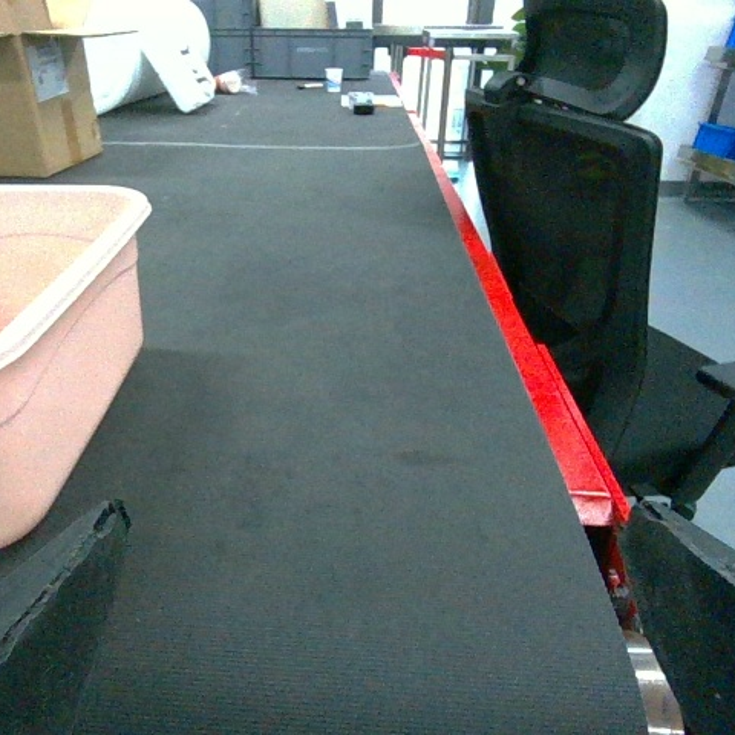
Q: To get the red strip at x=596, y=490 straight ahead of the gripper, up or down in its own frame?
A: down
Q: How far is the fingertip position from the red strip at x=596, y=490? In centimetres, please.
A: approximately 38.6 centimeters
